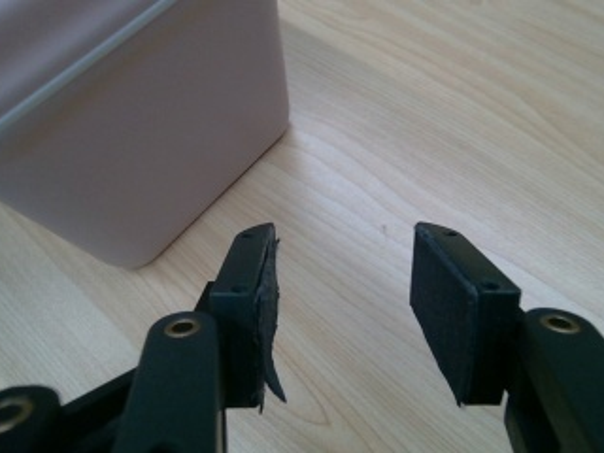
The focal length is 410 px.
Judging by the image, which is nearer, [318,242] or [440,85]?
[318,242]

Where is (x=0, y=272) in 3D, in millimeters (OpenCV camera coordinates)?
(-180, 28, 248)

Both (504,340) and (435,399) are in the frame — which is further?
(435,399)

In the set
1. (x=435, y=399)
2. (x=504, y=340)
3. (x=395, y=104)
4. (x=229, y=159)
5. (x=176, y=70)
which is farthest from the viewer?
(x=395, y=104)

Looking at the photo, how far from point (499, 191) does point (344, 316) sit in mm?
120

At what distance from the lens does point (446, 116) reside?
0.27m

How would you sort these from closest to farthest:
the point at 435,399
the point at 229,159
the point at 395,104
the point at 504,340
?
the point at 504,340 < the point at 435,399 < the point at 229,159 < the point at 395,104

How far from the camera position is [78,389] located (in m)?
0.22

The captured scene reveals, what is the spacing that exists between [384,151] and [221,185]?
104 millimetres

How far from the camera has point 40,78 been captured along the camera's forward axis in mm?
128

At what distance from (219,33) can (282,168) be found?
10.3 cm

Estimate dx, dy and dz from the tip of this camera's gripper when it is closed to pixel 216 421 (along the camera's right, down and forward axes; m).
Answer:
(-0.022, 0.018, -0.061)

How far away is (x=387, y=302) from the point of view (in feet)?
0.73

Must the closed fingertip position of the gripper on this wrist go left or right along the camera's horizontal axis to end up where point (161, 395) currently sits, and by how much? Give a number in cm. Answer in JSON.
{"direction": "left", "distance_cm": 3.0}

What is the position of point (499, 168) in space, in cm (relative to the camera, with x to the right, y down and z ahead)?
(12.2, -3.5, 24.9)

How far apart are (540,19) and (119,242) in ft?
1.06

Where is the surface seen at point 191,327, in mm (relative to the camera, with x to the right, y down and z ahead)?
(-19, 17, 71)

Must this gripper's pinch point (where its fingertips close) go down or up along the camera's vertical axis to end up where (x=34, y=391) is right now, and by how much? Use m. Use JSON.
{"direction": "down", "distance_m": 0.017}

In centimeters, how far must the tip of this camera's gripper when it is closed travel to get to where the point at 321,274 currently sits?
12.1

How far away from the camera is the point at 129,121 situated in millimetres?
163

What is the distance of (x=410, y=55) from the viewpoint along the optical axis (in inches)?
11.47

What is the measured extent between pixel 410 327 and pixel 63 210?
0.567 ft

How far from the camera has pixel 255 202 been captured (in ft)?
0.83

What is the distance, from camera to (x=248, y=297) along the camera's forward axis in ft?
0.24

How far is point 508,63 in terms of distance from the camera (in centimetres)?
28.2

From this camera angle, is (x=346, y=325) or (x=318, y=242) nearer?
(x=346, y=325)

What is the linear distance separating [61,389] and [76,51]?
6.89 inches
